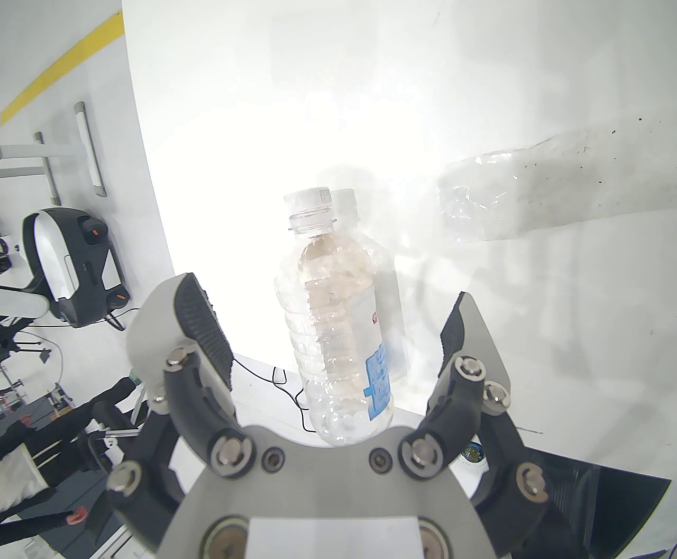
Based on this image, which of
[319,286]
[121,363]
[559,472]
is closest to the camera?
[319,286]

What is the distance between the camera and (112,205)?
132.1 cm

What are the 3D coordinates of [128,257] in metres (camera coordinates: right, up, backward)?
(-1.180, 0.146, -1.431)

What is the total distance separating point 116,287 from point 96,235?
332 millimetres

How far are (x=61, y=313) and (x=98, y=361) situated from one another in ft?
3.274

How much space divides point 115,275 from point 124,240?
0.271 meters

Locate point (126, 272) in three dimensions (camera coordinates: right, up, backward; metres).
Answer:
(-1.250, 0.056, -1.500)

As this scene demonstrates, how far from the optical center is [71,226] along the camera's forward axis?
127.3 cm

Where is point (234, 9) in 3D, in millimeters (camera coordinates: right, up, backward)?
(-115, 327, -278)

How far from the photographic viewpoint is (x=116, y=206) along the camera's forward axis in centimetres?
131.4

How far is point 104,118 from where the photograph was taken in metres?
1.125

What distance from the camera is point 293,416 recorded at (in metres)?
1.274

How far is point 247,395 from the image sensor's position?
1.397 metres

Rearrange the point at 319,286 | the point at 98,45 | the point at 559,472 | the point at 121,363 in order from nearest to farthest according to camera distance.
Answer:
the point at 319,286
the point at 559,472
the point at 98,45
the point at 121,363

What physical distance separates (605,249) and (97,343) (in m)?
2.870

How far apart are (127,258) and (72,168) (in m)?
0.615

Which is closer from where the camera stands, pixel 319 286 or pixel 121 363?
pixel 319 286

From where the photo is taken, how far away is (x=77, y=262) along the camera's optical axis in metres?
1.282

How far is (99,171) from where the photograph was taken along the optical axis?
1.269 metres

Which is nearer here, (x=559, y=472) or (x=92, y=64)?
(x=559, y=472)

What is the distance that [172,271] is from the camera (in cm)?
131.2

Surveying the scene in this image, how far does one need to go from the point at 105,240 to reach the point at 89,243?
87 millimetres
